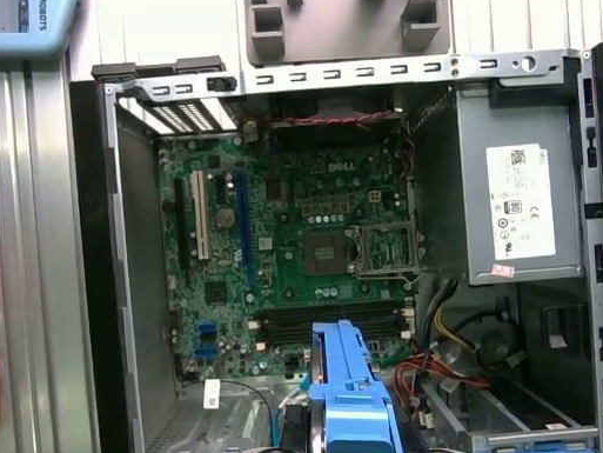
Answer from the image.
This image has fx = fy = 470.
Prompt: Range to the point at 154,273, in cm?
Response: The depth is 43.2 centimetres.

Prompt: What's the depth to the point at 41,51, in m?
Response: 0.459 metres.

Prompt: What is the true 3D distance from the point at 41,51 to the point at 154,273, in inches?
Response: roughly 9.6 inches

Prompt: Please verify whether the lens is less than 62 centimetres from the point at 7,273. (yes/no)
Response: yes

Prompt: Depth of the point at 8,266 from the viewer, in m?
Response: Depth: 0.487 metres.

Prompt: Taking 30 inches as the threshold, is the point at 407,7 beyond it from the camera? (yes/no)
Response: no

